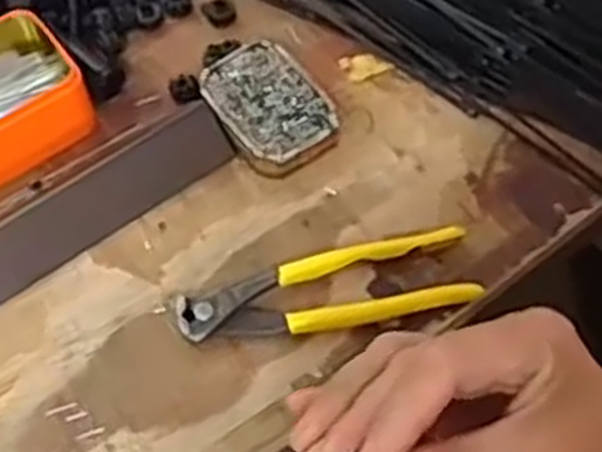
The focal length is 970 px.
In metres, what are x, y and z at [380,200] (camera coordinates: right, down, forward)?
(0.048, -0.015, 0.581)

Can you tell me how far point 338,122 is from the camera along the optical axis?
602mm

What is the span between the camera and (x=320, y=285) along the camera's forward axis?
55.2 cm

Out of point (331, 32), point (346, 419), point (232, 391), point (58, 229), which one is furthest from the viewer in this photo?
point (331, 32)

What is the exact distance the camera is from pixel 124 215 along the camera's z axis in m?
0.587

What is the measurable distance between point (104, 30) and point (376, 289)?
0.250 metres

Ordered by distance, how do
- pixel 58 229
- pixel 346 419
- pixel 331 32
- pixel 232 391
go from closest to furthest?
pixel 346 419, pixel 232 391, pixel 58 229, pixel 331 32

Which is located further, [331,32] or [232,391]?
[331,32]

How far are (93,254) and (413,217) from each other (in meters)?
0.189

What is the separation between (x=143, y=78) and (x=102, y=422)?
0.763 feet

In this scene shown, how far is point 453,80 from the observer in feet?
2.031

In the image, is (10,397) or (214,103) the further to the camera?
(214,103)

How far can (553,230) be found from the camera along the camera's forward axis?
565 millimetres

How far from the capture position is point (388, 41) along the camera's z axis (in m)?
0.634

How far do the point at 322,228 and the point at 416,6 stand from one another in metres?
0.169

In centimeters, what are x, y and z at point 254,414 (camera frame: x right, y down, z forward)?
(-2.5, 10.1, 51.5)

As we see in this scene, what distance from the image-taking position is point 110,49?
2.103ft

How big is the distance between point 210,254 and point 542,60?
23.9cm

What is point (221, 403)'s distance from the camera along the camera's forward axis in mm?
519

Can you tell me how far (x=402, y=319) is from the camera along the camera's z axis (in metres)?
0.536

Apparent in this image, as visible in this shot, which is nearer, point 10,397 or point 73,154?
point 10,397

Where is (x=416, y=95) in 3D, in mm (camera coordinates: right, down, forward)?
(73, -83, 619)

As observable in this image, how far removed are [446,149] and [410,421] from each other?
0.313 meters
